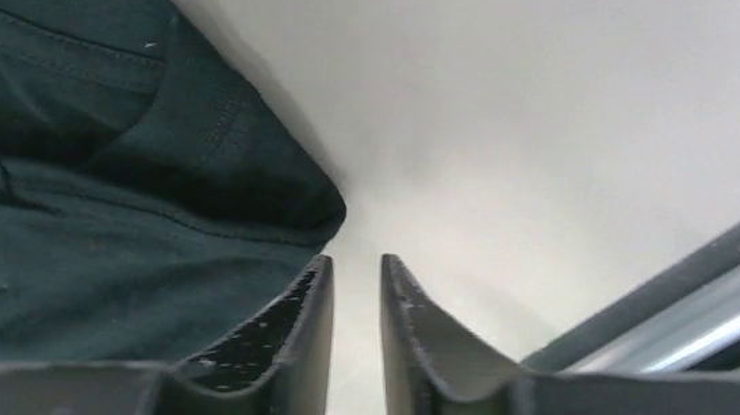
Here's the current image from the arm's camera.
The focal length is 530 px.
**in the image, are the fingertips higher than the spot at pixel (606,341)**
Yes.

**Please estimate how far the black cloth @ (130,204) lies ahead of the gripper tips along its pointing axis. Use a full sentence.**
Measured along the approach axis, the fingertips are short of the black cloth @ (130,204) by 1.3 cm.

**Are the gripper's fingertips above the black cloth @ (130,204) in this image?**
No.

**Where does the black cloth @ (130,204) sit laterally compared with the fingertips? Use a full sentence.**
The arm's lateral step to align the jaws with the black cloth @ (130,204) is 6.3 cm to the left.

